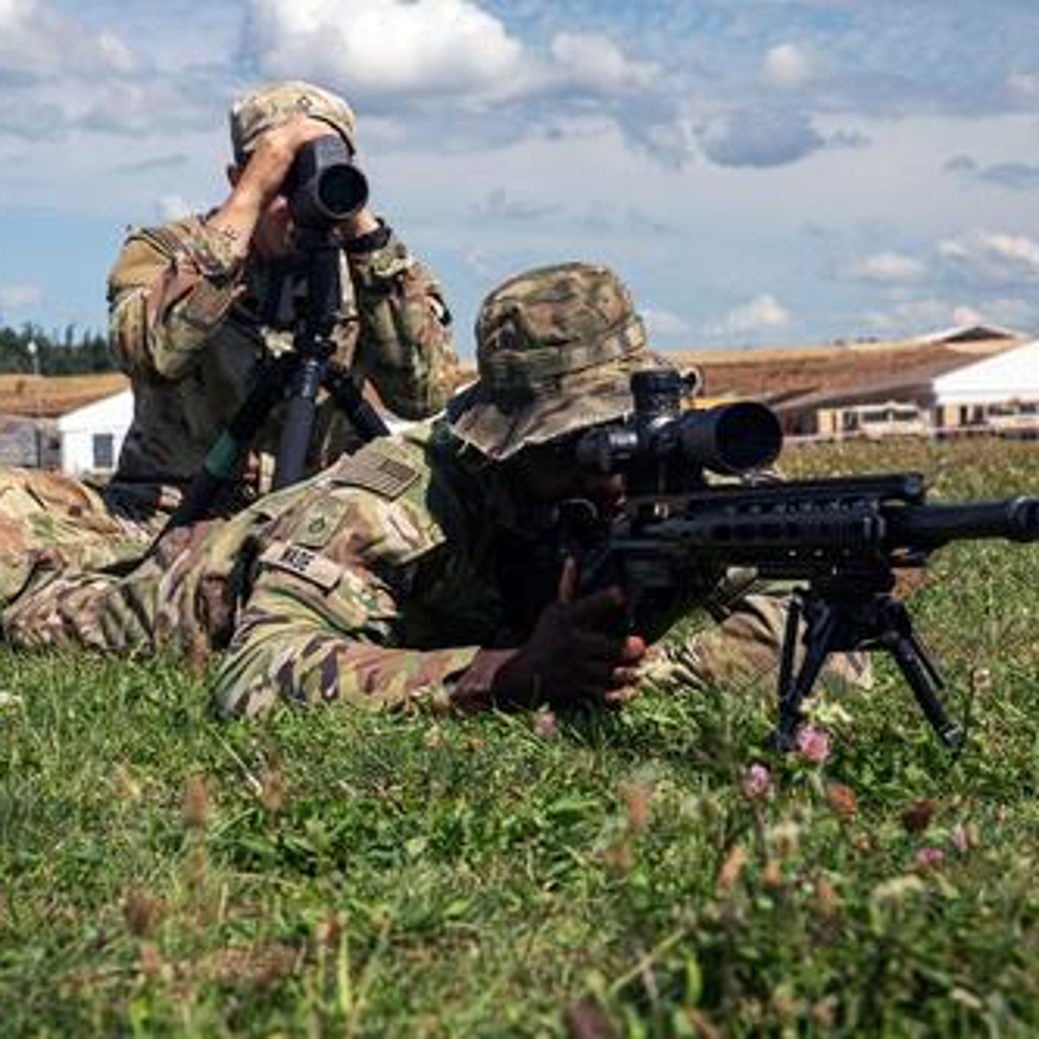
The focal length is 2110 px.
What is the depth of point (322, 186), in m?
6.625
